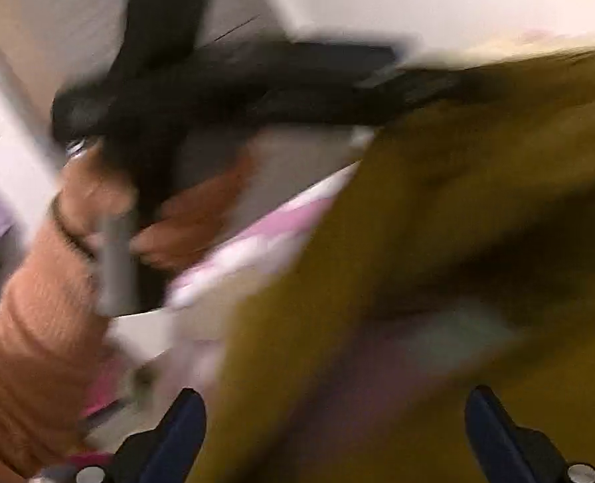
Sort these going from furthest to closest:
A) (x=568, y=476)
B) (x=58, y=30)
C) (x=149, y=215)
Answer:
1. (x=58, y=30)
2. (x=149, y=215)
3. (x=568, y=476)

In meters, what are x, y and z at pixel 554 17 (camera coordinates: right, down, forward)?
(0.325, -0.311, 0.404)

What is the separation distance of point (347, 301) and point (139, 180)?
104 mm

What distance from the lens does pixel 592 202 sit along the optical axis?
17.4cm

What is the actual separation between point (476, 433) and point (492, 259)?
0.124m

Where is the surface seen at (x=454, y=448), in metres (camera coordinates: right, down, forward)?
(0.064, 0.085, 0.145)

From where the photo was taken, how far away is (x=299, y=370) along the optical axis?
0.554ft

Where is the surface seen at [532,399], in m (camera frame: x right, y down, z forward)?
(0.097, 0.063, 0.140)

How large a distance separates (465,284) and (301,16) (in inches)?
52.11

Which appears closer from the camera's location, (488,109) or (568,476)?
(568,476)

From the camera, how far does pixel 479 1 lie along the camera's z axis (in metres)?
0.536

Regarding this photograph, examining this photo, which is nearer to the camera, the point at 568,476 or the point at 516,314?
the point at 568,476

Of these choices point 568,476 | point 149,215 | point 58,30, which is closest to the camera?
point 568,476

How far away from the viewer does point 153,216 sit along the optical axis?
163 mm

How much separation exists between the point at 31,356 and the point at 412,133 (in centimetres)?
24.0

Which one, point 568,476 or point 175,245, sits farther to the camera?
point 175,245

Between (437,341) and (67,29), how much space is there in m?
1.631

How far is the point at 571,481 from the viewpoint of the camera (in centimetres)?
5.9

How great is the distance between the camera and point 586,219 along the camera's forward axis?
0.176 metres

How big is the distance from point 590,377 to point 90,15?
65.56 inches

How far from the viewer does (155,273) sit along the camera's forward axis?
16.9cm

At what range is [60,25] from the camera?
119.9 cm

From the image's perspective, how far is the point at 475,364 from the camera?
168mm
